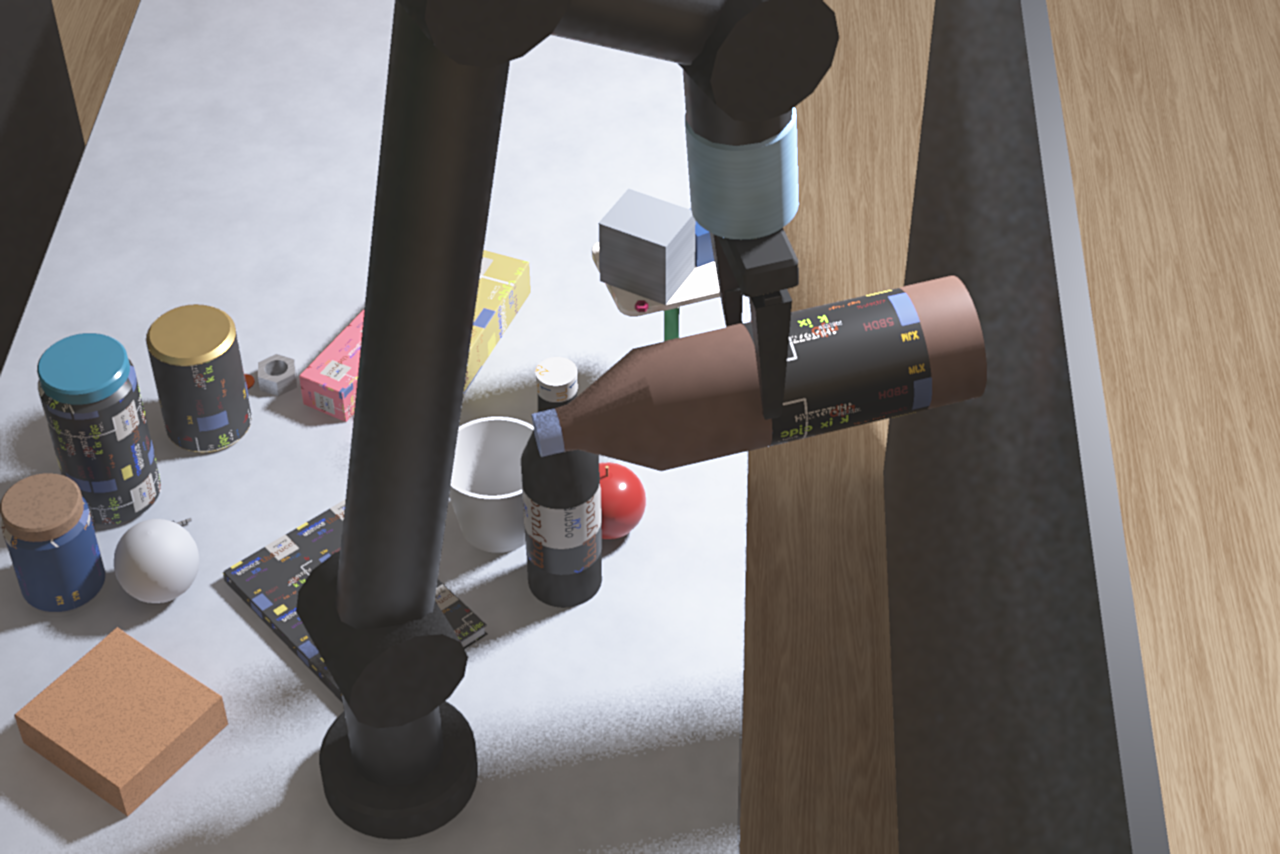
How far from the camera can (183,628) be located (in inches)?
67.07

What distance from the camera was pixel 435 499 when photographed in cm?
137.3

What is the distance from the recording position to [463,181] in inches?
47.69

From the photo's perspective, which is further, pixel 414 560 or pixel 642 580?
pixel 642 580

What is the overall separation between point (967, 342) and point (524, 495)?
372mm

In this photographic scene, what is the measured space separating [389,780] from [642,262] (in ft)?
1.499

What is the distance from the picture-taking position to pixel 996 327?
180.1cm

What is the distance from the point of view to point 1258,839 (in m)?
2.571

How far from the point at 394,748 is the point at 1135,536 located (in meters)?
1.627

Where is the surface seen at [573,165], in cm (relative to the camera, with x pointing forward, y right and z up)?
(211.6, -6.5, 25.6)

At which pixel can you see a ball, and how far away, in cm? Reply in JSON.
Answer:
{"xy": [156, 561], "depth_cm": 167.7}

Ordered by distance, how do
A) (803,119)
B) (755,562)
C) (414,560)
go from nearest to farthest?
(414,560) < (755,562) < (803,119)

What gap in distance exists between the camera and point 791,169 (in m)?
1.351

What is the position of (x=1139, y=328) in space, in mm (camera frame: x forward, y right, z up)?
(3206, 741, 146)

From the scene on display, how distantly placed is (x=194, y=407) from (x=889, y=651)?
1.235 metres

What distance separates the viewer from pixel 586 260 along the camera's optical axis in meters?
2.015

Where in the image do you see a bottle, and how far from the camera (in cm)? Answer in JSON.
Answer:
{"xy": [561, 505], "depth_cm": 163.3}

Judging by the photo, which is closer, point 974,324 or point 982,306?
point 974,324

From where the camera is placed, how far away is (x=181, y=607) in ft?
5.639
